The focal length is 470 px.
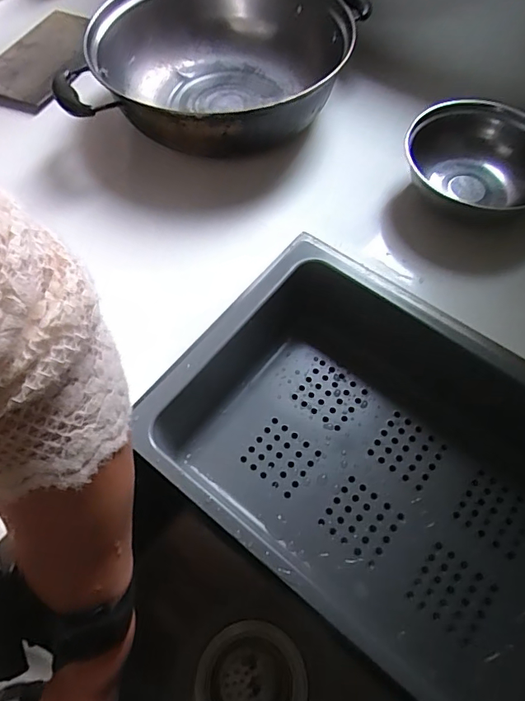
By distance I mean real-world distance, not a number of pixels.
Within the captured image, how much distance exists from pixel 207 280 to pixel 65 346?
0.378 meters

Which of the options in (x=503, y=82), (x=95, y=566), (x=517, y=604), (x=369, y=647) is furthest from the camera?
(x=503, y=82)

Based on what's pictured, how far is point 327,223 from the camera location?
1.640ft

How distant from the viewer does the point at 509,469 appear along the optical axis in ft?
1.406

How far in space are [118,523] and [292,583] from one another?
133 mm

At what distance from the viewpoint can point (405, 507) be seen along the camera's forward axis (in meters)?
0.418

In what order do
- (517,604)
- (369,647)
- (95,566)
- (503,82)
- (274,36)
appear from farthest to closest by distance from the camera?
(503,82)
(274,36)
(517,604)
(369,647)
(95,566)

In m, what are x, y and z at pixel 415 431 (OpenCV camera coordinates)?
(0.147, 0.078, 0.449)

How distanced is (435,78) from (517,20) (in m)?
0.140

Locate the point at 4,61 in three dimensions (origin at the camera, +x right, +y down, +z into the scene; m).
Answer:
(-0.322, -0.360, 0.581)

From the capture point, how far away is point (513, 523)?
412 mm

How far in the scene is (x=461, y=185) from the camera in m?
0.489

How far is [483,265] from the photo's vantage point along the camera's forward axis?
0.443 metres

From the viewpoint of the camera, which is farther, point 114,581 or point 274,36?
point 274,36

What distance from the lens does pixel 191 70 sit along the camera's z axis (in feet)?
1.945

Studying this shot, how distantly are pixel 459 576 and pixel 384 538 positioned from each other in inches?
2.60

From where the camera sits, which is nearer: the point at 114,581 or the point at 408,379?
the point at 114,581

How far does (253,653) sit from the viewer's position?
503mm

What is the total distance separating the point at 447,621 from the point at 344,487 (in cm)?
12.8

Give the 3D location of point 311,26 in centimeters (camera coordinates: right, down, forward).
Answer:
(5.8, -38.5, 55.2)

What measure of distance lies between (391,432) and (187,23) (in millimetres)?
557

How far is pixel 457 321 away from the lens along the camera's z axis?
0.413 meters
